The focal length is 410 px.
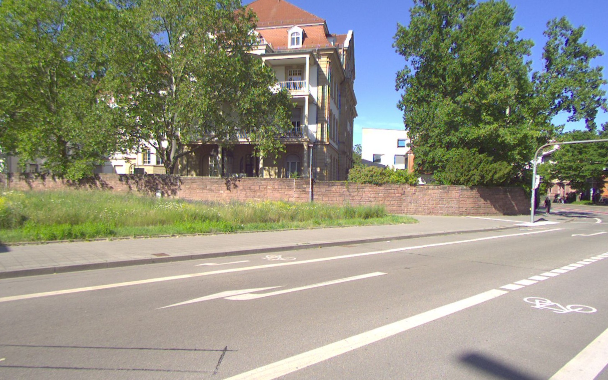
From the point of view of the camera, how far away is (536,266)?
9.86 metres

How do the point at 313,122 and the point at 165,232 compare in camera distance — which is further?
the point at 313,122

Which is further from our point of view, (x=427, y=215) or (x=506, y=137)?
(x=506, y=137)

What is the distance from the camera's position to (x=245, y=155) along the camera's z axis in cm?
4426

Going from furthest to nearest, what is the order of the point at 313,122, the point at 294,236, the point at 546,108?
1. the point at 313,122
2. the point at 546,108
3. the point at 294,236

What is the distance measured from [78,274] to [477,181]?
3131 centimetres

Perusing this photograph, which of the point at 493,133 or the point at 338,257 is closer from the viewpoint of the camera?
the point at 338,257

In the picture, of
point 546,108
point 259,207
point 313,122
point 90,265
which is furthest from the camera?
point 313,122

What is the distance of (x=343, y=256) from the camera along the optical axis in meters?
10.7

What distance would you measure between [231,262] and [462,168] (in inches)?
1080

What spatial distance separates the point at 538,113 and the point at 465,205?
10.3 meters

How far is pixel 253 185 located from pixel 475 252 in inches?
798

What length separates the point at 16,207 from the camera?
12.3 meters

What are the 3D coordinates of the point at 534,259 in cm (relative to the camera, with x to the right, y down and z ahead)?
(585, 171, 1102)

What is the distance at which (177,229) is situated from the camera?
1299 centimetres

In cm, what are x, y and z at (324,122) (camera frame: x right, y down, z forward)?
(199, -654, 4250)

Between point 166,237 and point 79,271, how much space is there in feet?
13.9

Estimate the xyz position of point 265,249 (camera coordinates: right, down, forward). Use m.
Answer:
(-1.07, 1.59, 11.32)

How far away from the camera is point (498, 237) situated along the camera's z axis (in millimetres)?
16934

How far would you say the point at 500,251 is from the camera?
12570 millimetres

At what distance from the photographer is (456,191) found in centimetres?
3266

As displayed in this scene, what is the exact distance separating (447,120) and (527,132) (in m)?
5.74

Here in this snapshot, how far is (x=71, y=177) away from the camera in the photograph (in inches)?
1230
